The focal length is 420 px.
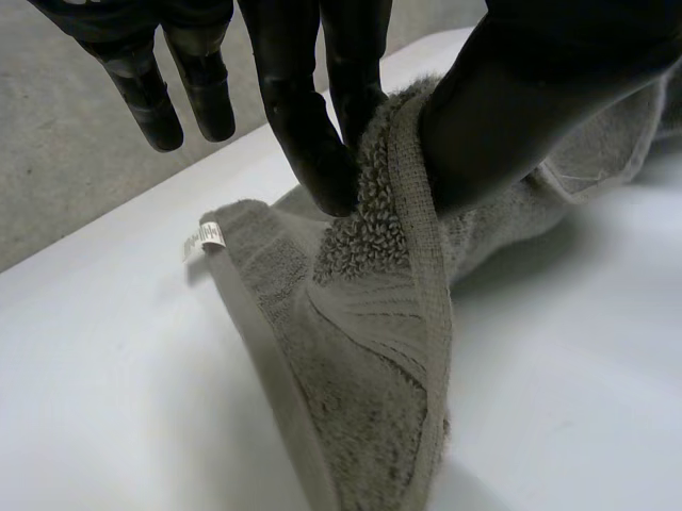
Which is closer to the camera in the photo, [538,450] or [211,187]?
[538,450]

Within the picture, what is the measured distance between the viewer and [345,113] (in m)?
0.135

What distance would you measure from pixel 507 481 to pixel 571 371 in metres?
0.063

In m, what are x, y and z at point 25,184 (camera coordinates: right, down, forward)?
(-0.438, -0.103, 0.573)

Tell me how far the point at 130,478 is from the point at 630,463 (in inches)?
9.43

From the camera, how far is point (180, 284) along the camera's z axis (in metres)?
0.382

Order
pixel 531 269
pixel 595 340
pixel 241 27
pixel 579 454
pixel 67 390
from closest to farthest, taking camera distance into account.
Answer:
pixel 579 454 → pixel 595 340 → pixel 531 269 → pixel 67 390 → pixel 241 27

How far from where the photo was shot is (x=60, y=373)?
0.330 m

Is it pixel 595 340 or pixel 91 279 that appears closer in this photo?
pixel 595 340

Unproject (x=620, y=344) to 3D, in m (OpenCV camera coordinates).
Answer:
(0.136, 0.042, 0.202)

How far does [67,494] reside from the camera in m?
0.230

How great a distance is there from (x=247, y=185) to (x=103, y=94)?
10.81 inches

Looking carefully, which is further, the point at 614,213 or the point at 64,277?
the point at 64,277

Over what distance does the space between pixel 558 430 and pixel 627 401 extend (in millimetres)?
33

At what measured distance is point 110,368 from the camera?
31.1 centimetres

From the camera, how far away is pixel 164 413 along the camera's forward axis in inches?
10.07

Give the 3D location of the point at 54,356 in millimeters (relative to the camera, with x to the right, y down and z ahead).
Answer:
(-245, 83, 354)

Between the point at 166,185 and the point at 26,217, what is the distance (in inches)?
7.59

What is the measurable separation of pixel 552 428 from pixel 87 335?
1.185 ft

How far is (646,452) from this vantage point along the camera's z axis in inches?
6.48

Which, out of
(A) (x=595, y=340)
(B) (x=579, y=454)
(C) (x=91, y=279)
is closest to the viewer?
(B) (x=579, y=454)

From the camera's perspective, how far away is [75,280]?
471 millimetres

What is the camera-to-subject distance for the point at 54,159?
58.7cm
